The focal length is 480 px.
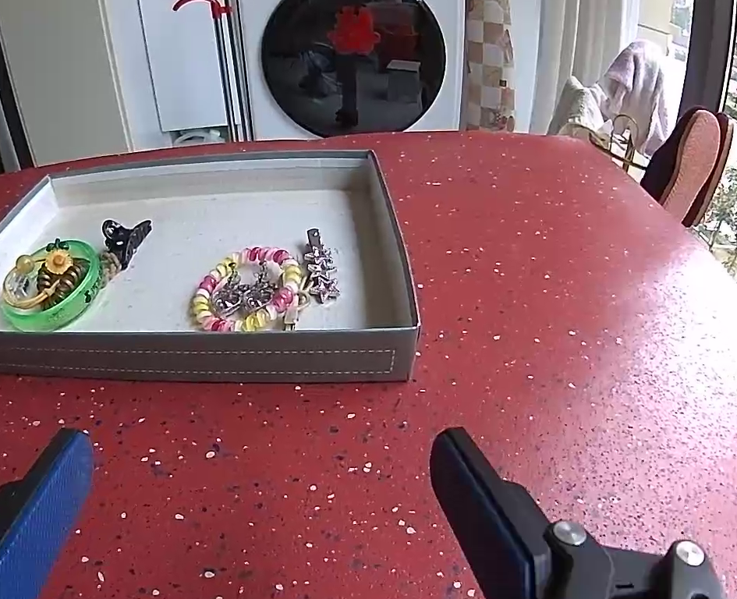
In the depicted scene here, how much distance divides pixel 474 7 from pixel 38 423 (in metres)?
1.391

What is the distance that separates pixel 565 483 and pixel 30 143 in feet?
3.886

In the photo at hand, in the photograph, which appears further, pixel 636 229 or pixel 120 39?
pixel 120 39

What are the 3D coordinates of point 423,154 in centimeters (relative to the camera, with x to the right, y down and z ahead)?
(5.9, -14.2, 46.1)

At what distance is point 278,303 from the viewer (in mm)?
251

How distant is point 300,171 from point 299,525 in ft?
0.918

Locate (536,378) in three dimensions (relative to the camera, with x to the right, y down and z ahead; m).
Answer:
(0.092, 0.041, 0.244)

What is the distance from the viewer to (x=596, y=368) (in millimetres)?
250

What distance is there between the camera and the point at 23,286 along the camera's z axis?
0.258 meters

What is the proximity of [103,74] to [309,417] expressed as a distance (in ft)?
3.120

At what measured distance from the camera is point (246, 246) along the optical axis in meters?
0.317

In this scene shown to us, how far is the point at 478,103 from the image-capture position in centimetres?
133.3

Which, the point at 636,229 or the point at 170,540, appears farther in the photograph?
the point at 636,229

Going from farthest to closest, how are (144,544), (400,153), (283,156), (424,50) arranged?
(424,50), (400,153), (283,156), (144,544)

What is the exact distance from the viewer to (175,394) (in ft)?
0.723

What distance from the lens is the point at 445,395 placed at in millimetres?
233

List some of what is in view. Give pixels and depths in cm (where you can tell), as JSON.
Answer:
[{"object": "black clip", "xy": [125, 235], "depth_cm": 29.3}, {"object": "star clip", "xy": [321, 266], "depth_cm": 28.7}, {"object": "pink-yellow bracelet", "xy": [246, 293]}, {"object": "red speckled tabletop", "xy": [546, 320], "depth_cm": 27.9}, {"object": "grey tray", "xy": [164, 356], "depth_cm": 21.1}]

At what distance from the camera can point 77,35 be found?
0.745 metres
